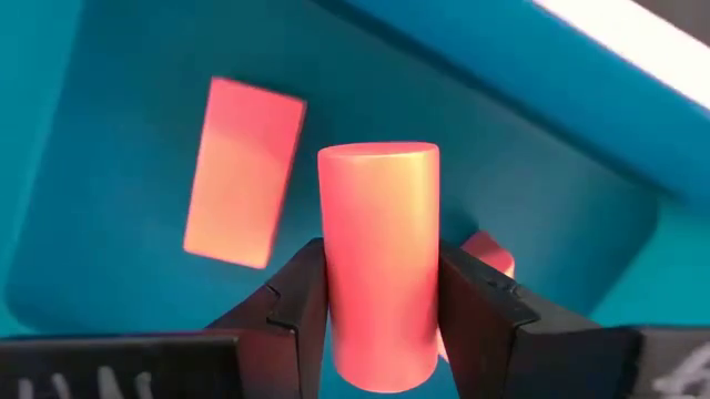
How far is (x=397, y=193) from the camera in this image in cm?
8.1

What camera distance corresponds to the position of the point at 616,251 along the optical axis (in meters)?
0.16

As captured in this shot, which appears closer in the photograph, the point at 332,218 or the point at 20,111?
the point at 332,218

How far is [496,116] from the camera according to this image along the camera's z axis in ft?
0.47

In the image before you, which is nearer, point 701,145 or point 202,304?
point 701,145

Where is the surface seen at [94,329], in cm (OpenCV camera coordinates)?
(-11.8, 6.1, 16.3)

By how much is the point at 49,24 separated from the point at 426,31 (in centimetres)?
12.3

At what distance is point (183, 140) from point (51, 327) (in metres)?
0.11

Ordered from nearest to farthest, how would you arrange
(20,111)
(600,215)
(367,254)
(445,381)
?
(367,254) → (20,111) → (600,215) → (445,381)

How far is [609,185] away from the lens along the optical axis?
154mm

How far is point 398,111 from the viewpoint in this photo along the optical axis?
0.470ft

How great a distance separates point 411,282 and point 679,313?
11.8 cm

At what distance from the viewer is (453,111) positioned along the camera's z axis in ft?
0.47

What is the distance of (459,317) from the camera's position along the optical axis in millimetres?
83

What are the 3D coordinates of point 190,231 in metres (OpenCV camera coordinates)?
(-0.062, 0.013, 0.136)

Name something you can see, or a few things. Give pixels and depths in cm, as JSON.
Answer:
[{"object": "coral round block", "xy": [378, 255], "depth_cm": 8.4}]

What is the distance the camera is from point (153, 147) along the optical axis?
5.62 inches

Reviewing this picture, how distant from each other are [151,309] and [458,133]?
0.510ft
